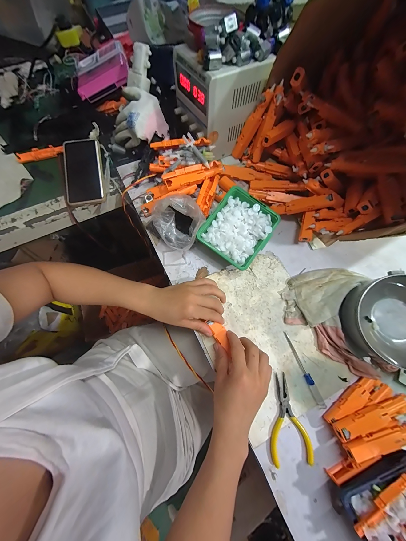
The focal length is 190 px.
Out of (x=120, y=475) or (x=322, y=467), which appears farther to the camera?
(x=322, y=467)

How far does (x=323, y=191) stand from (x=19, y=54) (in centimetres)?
88.6

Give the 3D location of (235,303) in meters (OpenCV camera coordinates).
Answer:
(0.062, 0.062, 0.358)

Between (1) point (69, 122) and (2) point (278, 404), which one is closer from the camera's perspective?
(2) point (278, 404)

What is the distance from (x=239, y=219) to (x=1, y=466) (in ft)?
1.319

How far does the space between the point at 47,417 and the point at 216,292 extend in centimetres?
23.9

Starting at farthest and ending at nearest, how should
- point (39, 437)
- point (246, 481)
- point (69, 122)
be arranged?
point (246, 481)
point (69, 122)
point (39, 437)

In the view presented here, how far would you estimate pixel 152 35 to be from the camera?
0.429m

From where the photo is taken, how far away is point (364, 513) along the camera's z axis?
24.1 centimetres

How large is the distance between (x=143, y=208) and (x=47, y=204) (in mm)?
213

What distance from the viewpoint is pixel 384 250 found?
40.0 centimetres

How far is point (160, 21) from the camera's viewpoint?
43.4cm

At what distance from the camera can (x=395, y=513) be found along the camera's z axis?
230 millimetres

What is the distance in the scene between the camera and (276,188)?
406 mm

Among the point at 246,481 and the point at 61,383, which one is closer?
the point at 61,383

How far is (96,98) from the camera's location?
0.451m

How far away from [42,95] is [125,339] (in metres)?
0.668

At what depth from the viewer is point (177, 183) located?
370 millimetres

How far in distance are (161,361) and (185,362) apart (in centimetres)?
5.0

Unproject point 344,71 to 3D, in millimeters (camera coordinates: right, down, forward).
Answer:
(251, -353, 337)

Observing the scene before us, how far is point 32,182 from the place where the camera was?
1.435 ft

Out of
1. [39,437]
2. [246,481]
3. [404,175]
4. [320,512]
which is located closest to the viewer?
[39,437]

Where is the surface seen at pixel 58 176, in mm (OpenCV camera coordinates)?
(-334, -217, 441)
